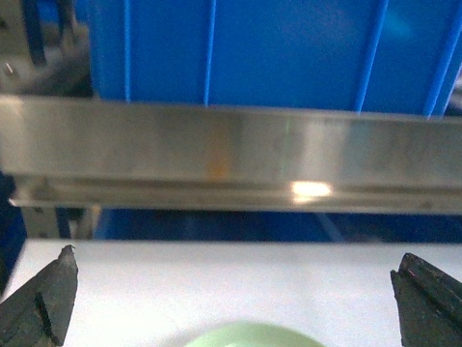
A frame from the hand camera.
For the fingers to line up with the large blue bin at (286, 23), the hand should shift 65 millimetres right.
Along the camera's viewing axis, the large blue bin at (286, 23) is 313 millimetres out.
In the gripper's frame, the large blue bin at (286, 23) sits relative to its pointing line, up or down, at 25 millimetres up.
